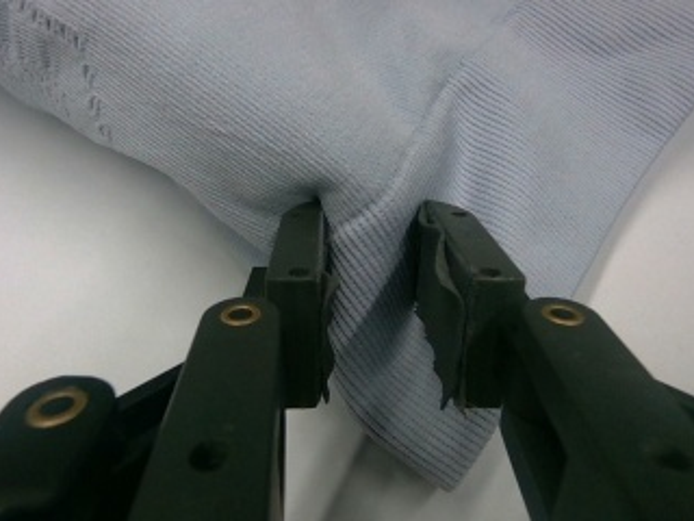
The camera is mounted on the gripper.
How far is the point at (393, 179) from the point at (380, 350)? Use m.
0.037 metres.
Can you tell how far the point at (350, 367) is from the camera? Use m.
0.099 metres.
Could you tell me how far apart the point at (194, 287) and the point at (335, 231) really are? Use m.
0.046 metres.
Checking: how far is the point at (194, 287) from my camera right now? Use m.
0.122 metres.
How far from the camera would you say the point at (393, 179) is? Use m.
0.104 metres.
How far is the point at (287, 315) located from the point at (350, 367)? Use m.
0.029 metres.
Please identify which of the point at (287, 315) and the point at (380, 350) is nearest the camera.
The point at (287, 315).
